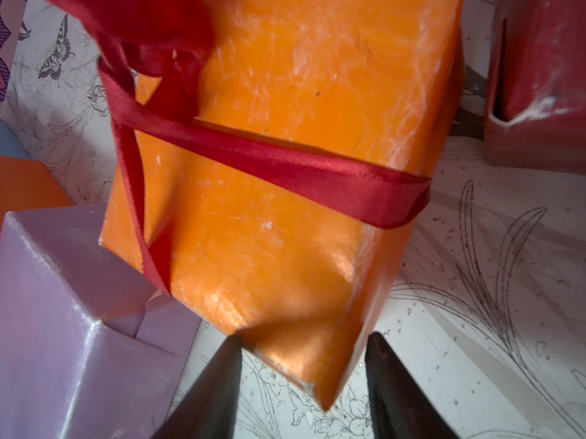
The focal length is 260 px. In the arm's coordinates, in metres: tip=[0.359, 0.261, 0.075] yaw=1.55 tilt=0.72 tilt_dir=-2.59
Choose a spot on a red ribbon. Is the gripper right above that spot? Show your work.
Red ribbon: at (271, 164)
Going straight down, the gripper lands at: (304, 349)
Error right in the picture ≈ -0.004 m
Error up in the picture ≈ 0.060 m
Picture right, in the arm's axes = (cos(yaw), sin(yaw)) = (cos(1.55), sin(1.55)) = (0.021, 1.000)
Picture up, in the arm's axes = (-sin(yaw), cos(yaw)) = (-1.000, 0.021)
Move = error right × picture right + error up × picture up = -0.004 × (0.021, 1.000) + 0.060 × (-1.000, 0.021) = (-0.060, -0.003) m
New position = tip + move = (0.359, 0.261) + (-0.060, -0.003) = (0.299, 0.258) m
Distance to move = √((-0.060)² + (-0.003)²) = 0.060 m
Lined up (within 0.02 m)? 0.060 ≥ 0.02, so no
